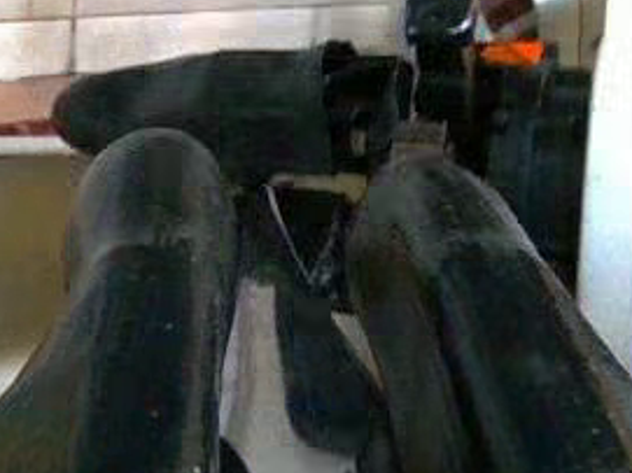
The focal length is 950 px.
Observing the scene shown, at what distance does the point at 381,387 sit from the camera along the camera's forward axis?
9.1 cm

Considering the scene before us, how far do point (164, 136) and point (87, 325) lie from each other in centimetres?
3.6

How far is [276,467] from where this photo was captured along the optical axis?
3.55 inches

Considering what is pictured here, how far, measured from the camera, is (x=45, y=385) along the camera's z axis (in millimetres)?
65

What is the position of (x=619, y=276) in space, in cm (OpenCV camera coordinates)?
(4.6, 0.6, 15.0)

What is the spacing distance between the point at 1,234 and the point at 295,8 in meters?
0.28

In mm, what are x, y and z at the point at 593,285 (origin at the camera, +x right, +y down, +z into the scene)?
(42, 7, 150)

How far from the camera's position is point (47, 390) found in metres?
0.06

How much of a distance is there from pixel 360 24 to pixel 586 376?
0.65m

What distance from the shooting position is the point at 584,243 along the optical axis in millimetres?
149

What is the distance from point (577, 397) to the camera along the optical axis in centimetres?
6.7

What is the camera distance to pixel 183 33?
1.979 ft

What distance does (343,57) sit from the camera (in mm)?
188

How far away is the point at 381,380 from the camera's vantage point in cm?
9.2

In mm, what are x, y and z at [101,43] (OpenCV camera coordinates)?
(-134, -120, 568)
